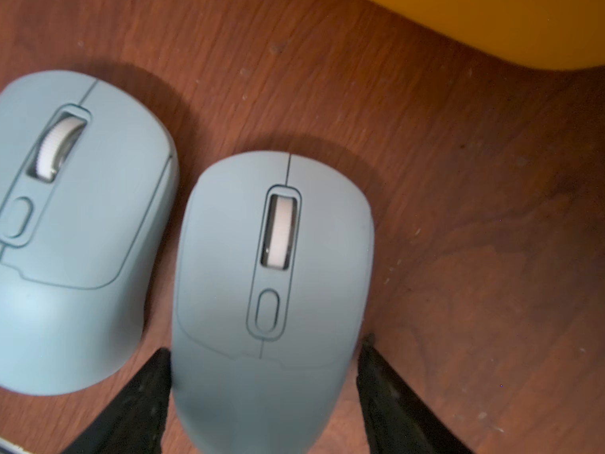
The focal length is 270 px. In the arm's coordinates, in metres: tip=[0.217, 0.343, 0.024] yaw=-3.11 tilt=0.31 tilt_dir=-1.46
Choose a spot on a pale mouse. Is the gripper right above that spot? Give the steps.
Pale mouse: pixel (276, 254)
Where the gripper would land: (273, 366)
Gap right in the image: about 0.000 m
Gap up in the image: about 0.043 m
Image right, in the arm's axes = (cos(yaw), sin(yaw)) = (cos(-3.11), sin(-3.11)) = (-1.000, -0.032)
Image up, in the arm's axes = (-sin(yaw), cos(yaw)) = (0.032, -1.000)
Move = gap right * image right + gap up * image up = 0.000 * (-1.000, -0.032) + 0.043 * (0.032, -1.000) = (0.001, -0.043) m
Target = tip + move = (0.217, 0.343) + (0.001, -0.043) = (0.218, 0.300) m
Length of the move = sqrt(0.001^2 + (-0.043)^2) = 0.043 m
Lined up (within 0.02 m)? 0.043 >= 0.02, so no
